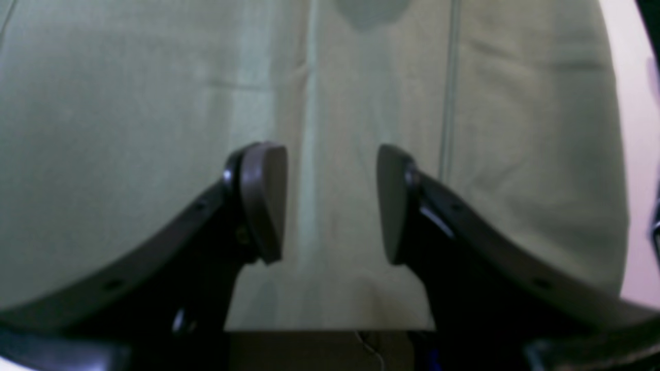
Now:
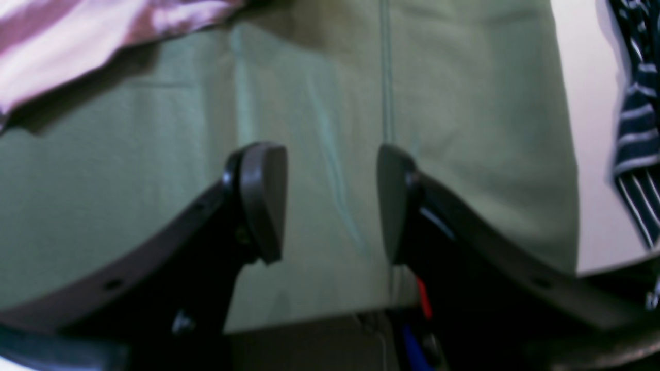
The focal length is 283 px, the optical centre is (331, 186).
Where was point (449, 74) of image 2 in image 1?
[510, 111]
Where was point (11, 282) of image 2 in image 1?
[74, 254]
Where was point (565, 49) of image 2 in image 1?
[623, 101]
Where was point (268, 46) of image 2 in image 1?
[341, 63]
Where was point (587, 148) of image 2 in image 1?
[637, 202]
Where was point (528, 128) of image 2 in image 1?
[582, 174]
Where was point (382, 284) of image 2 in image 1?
[423, 309]
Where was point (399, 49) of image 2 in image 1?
[464, 81]
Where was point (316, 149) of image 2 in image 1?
[374, 167]
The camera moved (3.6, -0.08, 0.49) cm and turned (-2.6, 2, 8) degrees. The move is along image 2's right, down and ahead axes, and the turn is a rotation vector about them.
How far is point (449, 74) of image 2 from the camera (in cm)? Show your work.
In image 1: (510, 111)
Lens distortion: small
Corrected for the turn = (510, 111) rotated by (2.6, -2, -8) degrees = (486, 75)
Parallax in x = 486 - 449 = 37 px
Pixels from centre = 486 - 331 = 155 px
Depth = (focal length · move right - pixels from centre · move ahead) / parallax = (283 · 3.6 - 155 · 0.49) / 37 = (1018.8 - 75.95) / 37 = 942.85 / 37 = 25.5 cm
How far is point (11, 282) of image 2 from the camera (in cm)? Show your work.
In image 1: (74, 254)
Lens distortion: too large to triangulate
Depth by eye ≈ 17.9 cm
